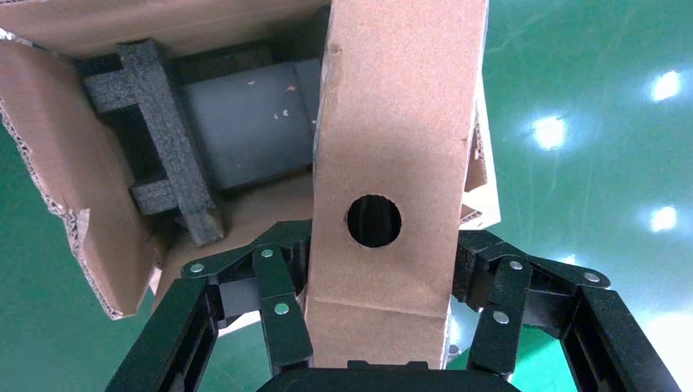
The distance from the camera to the surface at column 50, row 232 is 56 centimeters.
The distance from the camera to the surface at column 25, row 55 is 32 centimeters.
The distance from the camera to the surface at column 24, row 26 is 30 centimeters.
The distance from the camera to the surface at column 51, row 345 is 61 centimeters.
The distance from the camera to the surface at column 115, row 332 is 63 centimeters.
The distance from the camera to the surface at column 267, row 191 is 58 centimeters.
